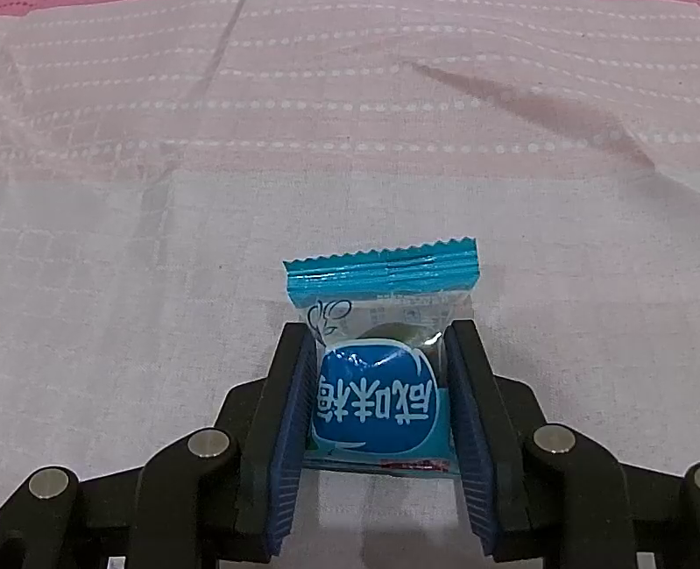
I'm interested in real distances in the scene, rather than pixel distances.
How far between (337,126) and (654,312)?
111 millimetres

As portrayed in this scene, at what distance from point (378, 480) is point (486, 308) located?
0.163 ft

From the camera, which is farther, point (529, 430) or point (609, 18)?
point (609, 18)

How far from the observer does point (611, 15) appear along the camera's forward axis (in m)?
0.198

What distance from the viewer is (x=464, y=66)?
0.590ft

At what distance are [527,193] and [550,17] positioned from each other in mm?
104

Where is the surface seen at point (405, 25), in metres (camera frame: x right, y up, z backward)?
(0.022, 0.102, -0.197)

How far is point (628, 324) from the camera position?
125 mm

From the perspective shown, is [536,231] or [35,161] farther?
[35,161]

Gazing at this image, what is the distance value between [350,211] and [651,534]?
11.1cm

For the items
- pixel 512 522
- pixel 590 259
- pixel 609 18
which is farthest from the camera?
pixel 609 18

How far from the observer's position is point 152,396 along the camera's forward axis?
124mm

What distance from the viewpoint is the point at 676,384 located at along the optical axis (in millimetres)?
115

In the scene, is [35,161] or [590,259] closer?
[590,259]

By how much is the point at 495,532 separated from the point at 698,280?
103mm

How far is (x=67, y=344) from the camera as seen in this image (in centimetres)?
13.3

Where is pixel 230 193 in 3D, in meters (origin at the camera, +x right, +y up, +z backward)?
(-0.035, 0.026, -0.156)

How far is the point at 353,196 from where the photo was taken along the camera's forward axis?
0.153 meters

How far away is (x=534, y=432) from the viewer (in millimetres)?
80

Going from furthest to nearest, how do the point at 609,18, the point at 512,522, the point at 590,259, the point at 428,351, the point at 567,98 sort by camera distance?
the point at 609,18, the point at 567,98, the point at 590,259, the point at 428,351, the point at 512,522

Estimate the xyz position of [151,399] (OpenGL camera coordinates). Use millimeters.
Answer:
(-48, -29, -124)

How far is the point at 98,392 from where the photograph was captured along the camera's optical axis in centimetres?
12.6

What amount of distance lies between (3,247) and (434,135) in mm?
147
